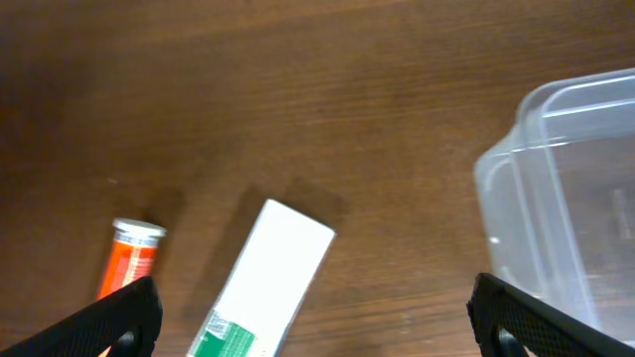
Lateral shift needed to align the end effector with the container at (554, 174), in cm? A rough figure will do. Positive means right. 17
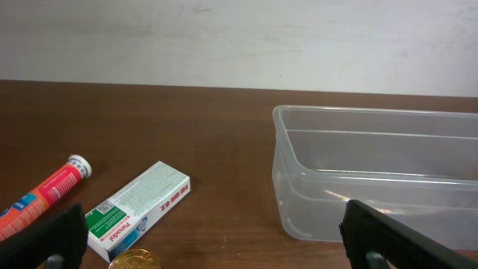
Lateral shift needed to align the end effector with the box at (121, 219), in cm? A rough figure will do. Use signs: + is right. -10
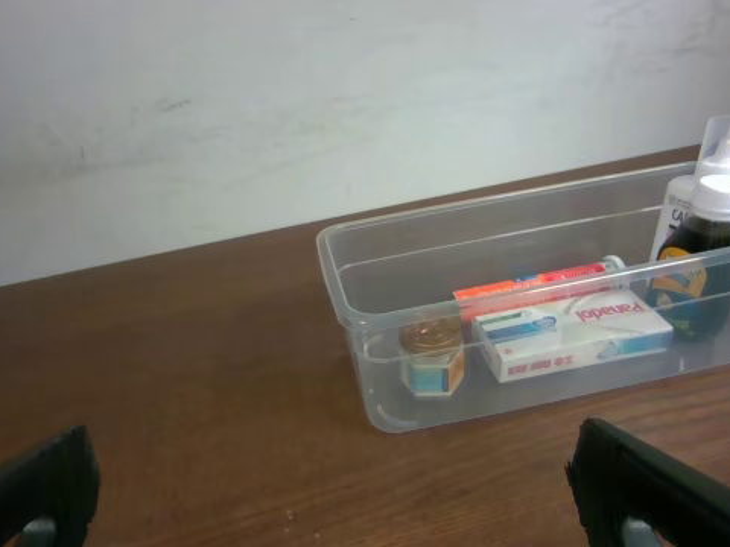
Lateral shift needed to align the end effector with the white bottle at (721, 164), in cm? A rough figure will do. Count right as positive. 26
